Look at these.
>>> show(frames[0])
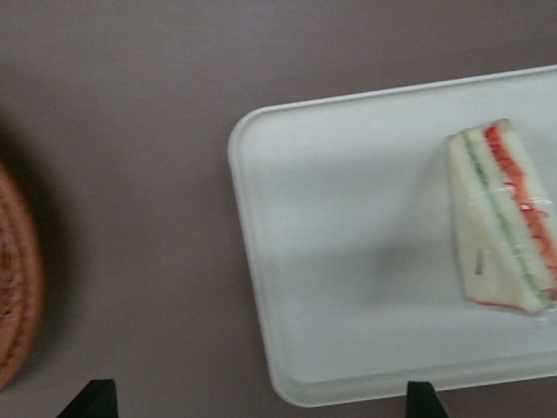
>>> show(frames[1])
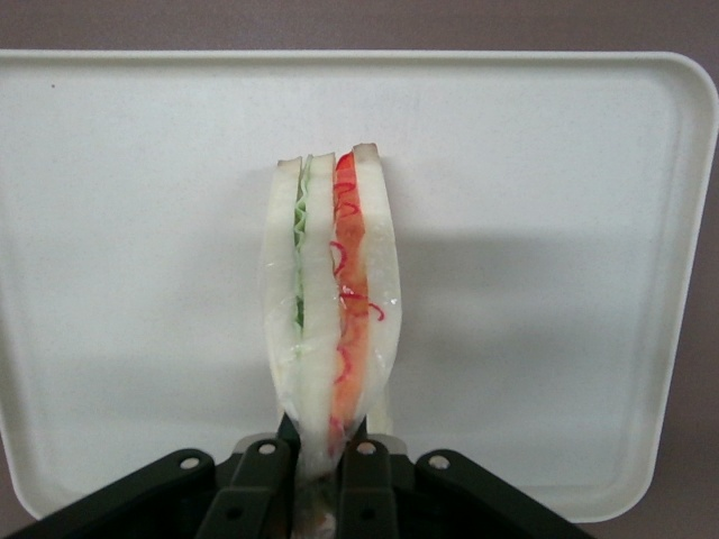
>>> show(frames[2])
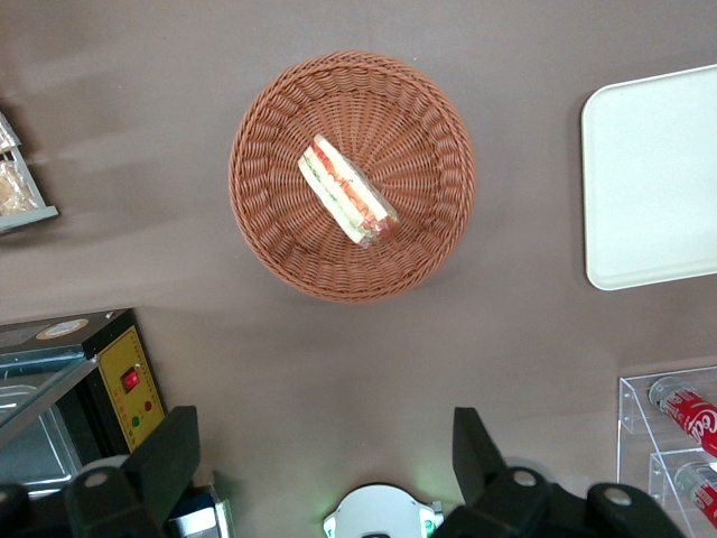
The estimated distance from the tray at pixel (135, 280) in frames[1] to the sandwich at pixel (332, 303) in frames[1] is 147 mm.
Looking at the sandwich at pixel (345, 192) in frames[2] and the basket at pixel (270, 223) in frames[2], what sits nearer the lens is the sandwich.
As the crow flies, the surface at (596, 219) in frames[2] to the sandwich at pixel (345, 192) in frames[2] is 345 mm.
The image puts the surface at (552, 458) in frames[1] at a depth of 266 mm.
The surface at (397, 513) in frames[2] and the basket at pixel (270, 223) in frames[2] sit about 475 mm from each other.
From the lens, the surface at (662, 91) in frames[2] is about 523 mm away.
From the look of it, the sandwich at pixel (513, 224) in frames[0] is 314 mm from the camera.
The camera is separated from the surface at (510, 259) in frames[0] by 310 mm.
